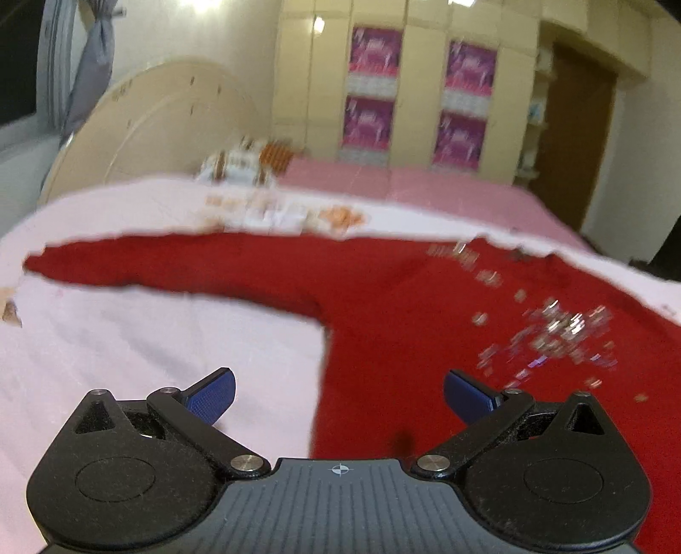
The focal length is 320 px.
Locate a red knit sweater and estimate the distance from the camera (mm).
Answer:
[426,324], 253 mm

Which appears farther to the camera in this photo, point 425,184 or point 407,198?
point 425,184

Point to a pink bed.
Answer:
(383, 179)

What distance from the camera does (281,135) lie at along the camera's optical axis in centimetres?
240.6

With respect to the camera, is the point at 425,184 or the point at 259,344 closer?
the point at 259,344

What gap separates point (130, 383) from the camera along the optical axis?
0.582 ft

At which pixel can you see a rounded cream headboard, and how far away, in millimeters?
(149, 137), 1033 millimeters

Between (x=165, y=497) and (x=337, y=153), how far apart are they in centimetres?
269.7

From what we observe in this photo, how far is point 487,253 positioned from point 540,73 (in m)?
2.978

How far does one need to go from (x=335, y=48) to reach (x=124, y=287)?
253.7 centimetres

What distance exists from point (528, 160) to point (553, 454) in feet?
10.963

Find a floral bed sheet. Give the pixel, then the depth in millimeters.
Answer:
[149, 341], 211 millimeters

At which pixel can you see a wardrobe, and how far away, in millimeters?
(404,85), 2041 millimeters

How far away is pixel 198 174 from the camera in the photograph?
1.193 meters

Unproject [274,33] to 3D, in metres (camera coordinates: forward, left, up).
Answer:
(1.834, 0.515, 2.054)

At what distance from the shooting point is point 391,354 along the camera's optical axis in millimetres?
219

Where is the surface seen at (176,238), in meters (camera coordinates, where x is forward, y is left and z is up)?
(0.324, 0.185, 0.066)

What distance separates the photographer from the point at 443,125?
7.169ft

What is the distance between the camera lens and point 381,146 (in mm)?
2374

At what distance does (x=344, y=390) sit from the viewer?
189mm

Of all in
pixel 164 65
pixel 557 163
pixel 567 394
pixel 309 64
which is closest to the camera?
pixel 567 394

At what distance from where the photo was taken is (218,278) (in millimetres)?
273
